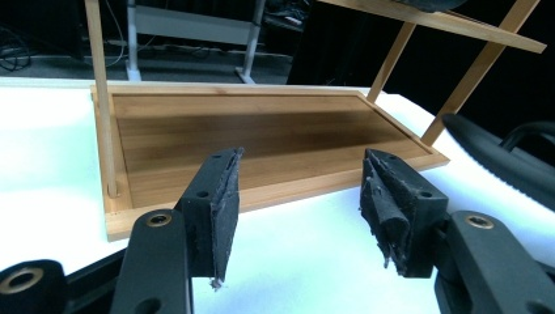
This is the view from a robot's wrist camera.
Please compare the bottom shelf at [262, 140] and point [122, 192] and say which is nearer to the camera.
Point [122, 192].

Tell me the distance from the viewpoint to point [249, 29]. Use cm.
186.6 cm.

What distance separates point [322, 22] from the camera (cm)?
153.1 cm.

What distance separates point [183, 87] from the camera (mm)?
401 mm.

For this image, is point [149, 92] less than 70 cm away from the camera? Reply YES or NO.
YES.

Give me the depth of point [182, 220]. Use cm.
6.9 cm.

